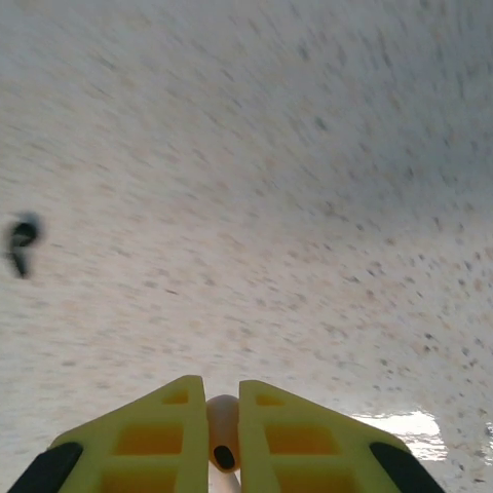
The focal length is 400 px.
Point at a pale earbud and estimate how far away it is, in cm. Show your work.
Pixel: (222, 406)
Edge pixels: (222, 396), (224, 471)
Apparent size = sqrt((224 - 222)^2 + (471 - 396)^2) = 75 px
True size: about 1.6 cm
Depth = focal length * true size / apparent size = 400 * 1.6 / 75 = 8.5 cm
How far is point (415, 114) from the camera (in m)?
0.161
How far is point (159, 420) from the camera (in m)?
0.071
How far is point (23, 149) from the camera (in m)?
0.223
